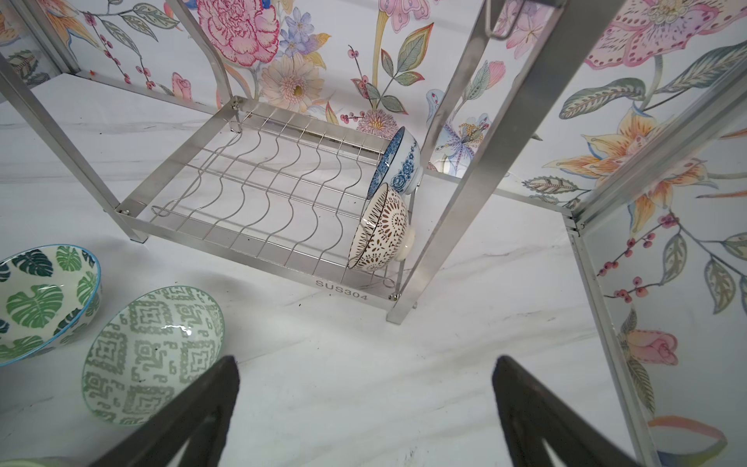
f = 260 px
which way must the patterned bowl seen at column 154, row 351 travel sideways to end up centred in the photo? Right.
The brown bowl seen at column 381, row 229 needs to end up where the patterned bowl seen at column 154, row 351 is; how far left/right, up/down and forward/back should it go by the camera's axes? Left by 253mm / down by 128mm / forward by 3mm.
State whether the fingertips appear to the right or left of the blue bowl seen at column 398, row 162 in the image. Left.
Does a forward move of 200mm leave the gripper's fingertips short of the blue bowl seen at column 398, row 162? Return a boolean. True
